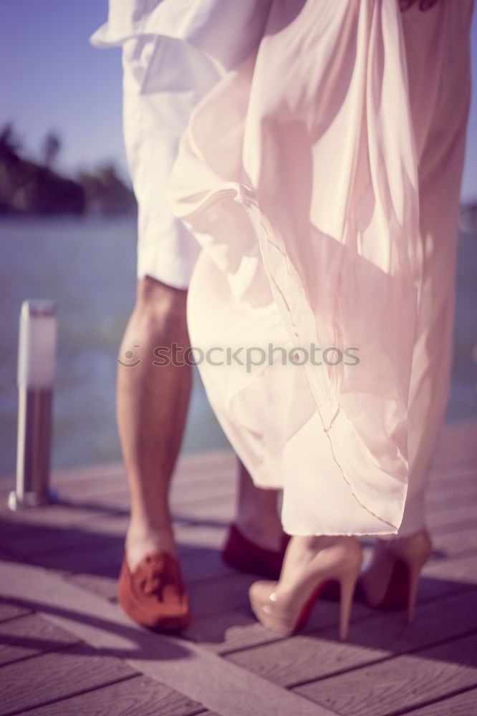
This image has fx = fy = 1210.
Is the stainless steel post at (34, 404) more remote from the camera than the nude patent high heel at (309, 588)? yep
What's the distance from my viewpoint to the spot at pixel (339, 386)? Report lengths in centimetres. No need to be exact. approx. 165 cm
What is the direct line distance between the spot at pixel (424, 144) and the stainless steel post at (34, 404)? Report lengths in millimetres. approx. 1037 mm
